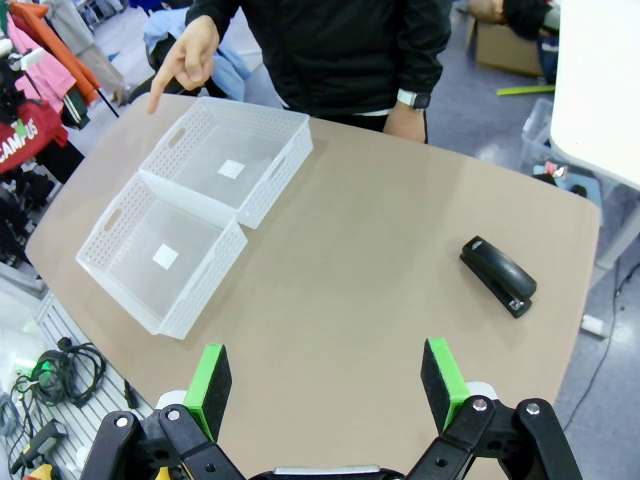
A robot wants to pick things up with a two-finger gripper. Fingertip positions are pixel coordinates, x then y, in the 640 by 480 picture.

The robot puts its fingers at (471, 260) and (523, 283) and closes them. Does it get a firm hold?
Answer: No

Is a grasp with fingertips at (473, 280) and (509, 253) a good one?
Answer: Yes

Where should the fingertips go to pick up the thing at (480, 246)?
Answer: [[480, 292], [518, 257]]

